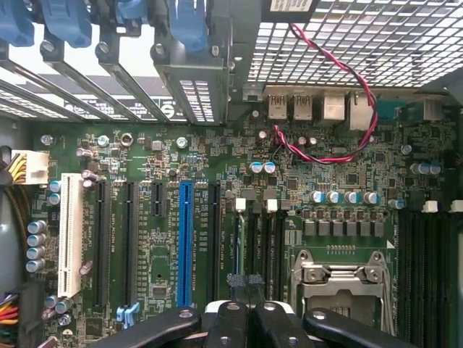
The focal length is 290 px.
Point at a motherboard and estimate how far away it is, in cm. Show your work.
Location: (189, 206)
Opposite edges: (46, 235), (398, 218)
Size in the image = sqrt((398 - 46)^2 + (235 - 218)^2) = 352 px
Real size: about 26.6 cm
Distance = focal length * real size / size in the image = 290 * 26.6 / 352 = 21.9 cm
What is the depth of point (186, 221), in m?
0.205
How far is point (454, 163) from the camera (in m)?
0.218
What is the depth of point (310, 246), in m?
0.215
